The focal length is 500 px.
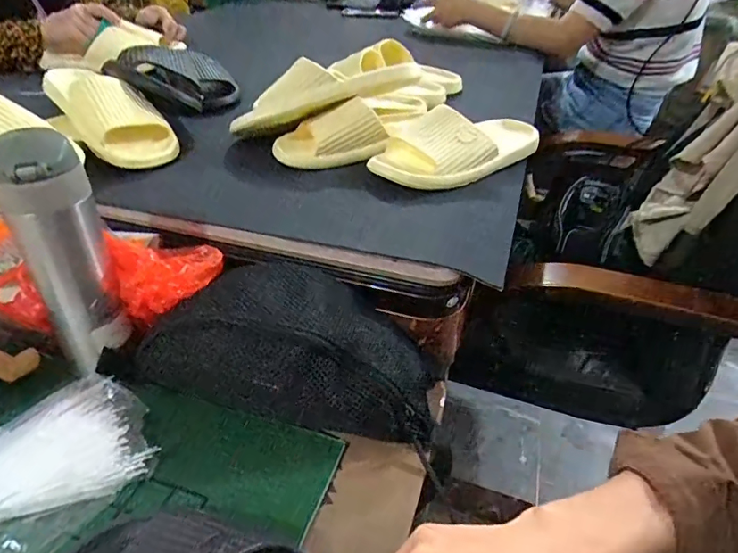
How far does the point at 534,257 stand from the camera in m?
1.21

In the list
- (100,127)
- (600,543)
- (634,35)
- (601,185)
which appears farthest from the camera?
(634,35)

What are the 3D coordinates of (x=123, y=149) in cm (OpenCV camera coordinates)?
(-30.3, -15.7, 61.9)

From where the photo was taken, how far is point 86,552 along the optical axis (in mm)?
354

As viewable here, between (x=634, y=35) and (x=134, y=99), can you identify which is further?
(x=634, y=35)

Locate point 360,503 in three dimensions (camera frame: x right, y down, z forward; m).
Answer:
(-0.006, 0.180, 0.395)

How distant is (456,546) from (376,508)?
0.439ft

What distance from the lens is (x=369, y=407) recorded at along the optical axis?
1.471ft

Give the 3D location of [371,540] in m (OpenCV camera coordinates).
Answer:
(0.002, 0.197, 0.373)

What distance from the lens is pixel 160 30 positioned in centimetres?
111.7

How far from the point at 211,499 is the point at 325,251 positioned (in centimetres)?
23.8

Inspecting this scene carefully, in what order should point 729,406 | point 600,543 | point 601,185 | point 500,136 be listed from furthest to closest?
point 729,406 → point 601,185 → point 500,136 → point 600,543

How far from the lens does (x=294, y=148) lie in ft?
2.11

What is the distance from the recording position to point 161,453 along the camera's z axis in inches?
16.05

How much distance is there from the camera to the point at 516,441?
1.28 metres

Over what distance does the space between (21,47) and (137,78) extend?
19.12 inches

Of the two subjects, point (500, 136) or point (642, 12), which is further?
point (642, 12)

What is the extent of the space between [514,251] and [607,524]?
3.177 ft

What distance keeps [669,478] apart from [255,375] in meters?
0.33

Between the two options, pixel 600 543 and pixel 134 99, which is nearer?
pixel 600 543

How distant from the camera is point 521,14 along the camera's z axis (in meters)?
1.20

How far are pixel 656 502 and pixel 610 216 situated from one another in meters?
0.84

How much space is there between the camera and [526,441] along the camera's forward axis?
127.1cm
